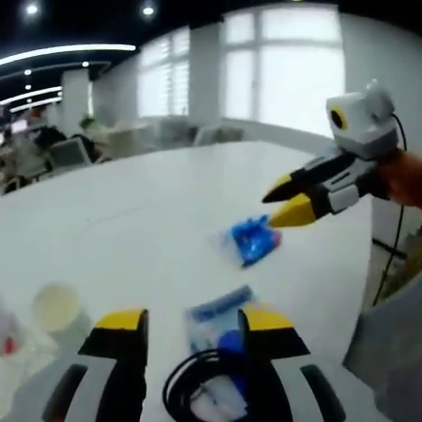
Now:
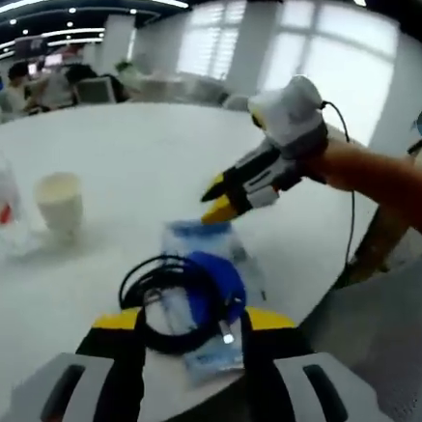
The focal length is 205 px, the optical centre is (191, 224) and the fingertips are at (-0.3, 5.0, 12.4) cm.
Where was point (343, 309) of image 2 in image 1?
[372, 334]
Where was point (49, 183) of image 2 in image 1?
[47, 305]
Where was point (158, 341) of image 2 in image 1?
out of view
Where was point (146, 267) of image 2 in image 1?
[183, 368]
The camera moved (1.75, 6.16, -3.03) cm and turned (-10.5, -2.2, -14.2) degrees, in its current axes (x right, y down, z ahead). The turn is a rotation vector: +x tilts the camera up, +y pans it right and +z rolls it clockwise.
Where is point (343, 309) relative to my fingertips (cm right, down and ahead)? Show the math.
Same point in image 1: (372, 334)
Lens distortion: too large to triangulate
Depth by eye: about 21.6 cm
Right of the camera: about 21.9 cm
Down from the camera: about 12.3 cm
From the fingertips = (right, down, depth) - fingertips = (21.9, 12.3, 21.6) - (-0.3, 5.0, 12.4) = (22.2, 7.3, 9.2) cm
Would the fingertips close on that exact spot? no
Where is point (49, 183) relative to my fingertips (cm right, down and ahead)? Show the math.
Same point in image 1: (47, 305)
Lens distortion: too large to triangulate
Depth by eye: about 21.8 cm
Right of the camera: about -18.6 cm
Down from the camera: about -5.3 cm
From the fingertips = (right, down, depth) - fingertips = (-18.6, -5.3, 21.8) - (-0.3, 5.0, 12.4) = (-18.3, -10.3, 9.4) cm
Would the fingertips close on that exact spot? no
